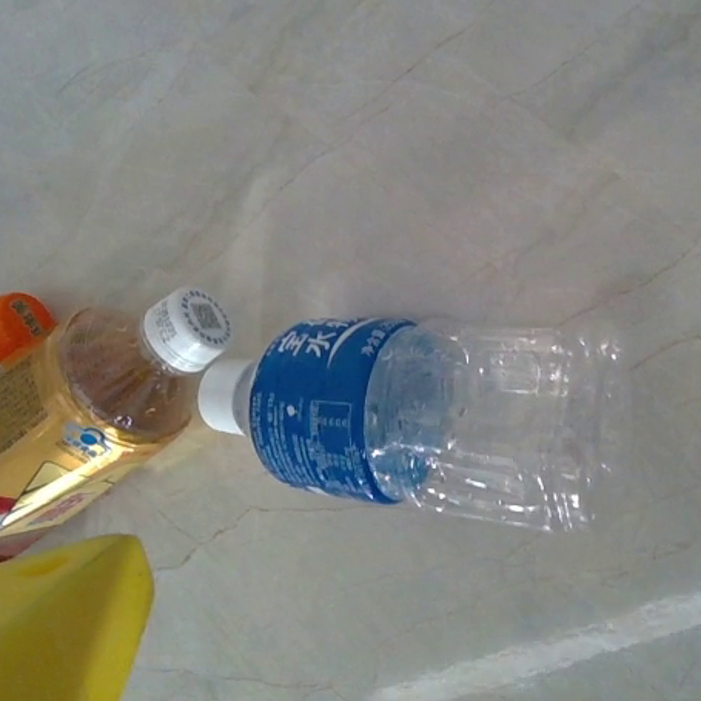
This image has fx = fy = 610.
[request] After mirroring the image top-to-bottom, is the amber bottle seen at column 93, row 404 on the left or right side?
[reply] left
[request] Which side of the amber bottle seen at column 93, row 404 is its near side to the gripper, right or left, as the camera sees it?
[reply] right
